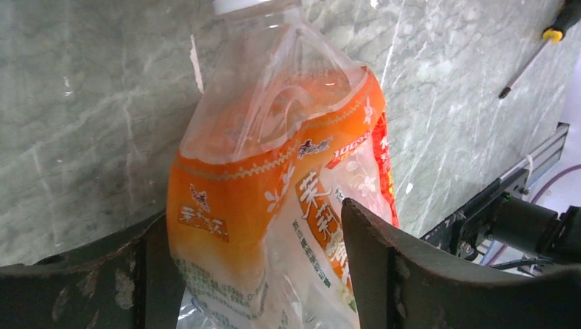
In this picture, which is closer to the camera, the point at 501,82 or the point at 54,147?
the point at 54,147

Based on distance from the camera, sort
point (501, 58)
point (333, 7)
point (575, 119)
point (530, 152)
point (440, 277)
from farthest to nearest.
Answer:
point (575, 119), point (530, 152), point (501, 58), point (333, 7), point (440, 277)

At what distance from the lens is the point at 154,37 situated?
0.123 metres

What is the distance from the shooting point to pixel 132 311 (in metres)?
0.083

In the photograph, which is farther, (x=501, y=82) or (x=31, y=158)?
(x=501, y=82)

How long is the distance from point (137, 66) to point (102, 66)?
0.012 meters

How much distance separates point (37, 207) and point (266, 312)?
3.66 inches

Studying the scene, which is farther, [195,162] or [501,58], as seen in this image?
[501,58]

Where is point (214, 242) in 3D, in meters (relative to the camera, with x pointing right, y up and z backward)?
(-0.022, -0.023, -0.093)

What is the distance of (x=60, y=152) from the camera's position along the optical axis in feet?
0.376

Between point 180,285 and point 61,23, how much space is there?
101 mm

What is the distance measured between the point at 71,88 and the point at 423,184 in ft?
0.917

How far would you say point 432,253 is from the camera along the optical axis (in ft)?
0.278

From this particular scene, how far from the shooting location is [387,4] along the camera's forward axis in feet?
0.647

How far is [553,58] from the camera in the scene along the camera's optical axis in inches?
16.54

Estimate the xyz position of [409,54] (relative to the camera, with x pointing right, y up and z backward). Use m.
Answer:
(0.084, 0.078, -0.227)

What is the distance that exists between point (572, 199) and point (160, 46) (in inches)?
30.54

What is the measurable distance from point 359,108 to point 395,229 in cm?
4.7

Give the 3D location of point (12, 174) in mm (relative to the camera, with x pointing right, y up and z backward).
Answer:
(-97, -3, -107)

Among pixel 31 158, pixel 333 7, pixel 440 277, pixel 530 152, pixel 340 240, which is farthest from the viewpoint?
pixel 530 152

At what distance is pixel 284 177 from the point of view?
95 millimetres

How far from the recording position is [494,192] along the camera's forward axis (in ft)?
1.390

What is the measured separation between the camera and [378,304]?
9.1 centimetres
